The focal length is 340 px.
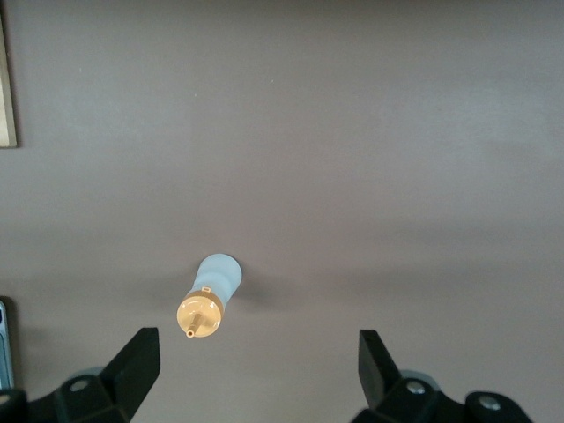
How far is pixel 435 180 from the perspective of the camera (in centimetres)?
53.8

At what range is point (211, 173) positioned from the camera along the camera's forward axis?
0.535m

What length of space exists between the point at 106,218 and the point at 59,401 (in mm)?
499

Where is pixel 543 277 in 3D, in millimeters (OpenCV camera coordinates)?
(433, 107, 564)

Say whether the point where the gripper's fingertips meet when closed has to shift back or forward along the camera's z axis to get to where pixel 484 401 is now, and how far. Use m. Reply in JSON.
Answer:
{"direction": "back", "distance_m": 0.068}

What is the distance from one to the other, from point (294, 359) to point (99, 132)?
487mm

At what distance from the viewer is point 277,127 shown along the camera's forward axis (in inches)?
20.66

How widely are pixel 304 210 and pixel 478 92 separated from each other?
323 mm

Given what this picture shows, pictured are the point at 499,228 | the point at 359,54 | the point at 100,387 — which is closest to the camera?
the point at 100,387

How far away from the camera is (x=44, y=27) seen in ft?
1.645

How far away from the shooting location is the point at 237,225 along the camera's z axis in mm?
547

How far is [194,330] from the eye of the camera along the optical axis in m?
0.374

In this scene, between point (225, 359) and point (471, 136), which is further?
point (225, 359)

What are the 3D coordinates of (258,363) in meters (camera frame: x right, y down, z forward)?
(-0.044, 0.259, 0.584)

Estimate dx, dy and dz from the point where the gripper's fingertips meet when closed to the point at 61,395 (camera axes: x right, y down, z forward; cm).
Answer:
(-5.7, -0.5, -6.2)

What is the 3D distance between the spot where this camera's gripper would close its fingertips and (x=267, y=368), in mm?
472

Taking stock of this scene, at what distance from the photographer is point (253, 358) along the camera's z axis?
583 mm

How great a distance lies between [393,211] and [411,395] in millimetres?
469

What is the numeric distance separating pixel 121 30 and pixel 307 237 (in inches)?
16.57

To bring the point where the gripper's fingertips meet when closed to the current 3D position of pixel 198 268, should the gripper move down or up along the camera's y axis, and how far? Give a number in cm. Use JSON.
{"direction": "down", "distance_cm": 3.1}

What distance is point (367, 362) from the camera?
13.2cm

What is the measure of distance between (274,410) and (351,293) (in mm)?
252

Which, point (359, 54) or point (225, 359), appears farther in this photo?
point (225, 359)

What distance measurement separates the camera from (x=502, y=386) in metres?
0.594

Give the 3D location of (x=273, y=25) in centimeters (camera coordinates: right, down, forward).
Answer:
(-1.6, -27.8, 50.2)

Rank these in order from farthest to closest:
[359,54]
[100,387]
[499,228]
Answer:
[499,228] > [359,54] > [100,387]

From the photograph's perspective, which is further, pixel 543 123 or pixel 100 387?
pixel 543 123
